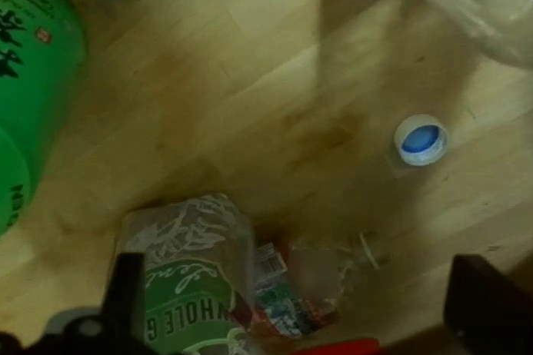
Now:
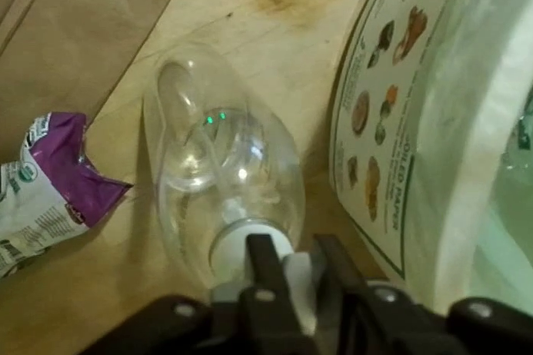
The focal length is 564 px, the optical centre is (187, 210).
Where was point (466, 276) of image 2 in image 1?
out of view
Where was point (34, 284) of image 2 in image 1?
out of view
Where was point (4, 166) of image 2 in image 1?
out of view
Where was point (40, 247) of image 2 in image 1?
out of view
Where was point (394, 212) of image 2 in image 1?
out of view
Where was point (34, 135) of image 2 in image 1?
out of view
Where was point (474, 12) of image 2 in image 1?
out of view
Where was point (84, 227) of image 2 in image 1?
out of view
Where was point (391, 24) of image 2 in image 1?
out of view
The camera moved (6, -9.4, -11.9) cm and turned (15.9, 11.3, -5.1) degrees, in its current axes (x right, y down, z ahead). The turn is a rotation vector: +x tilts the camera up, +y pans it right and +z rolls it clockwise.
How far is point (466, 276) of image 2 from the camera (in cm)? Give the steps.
Same point in image 1: out of view, so can't triangulate
Depth ≈ 24.2 cm
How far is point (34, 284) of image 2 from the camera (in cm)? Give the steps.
Same point in image 1: out of view, so can't triangulate
Depth ≈ 44.3 cm
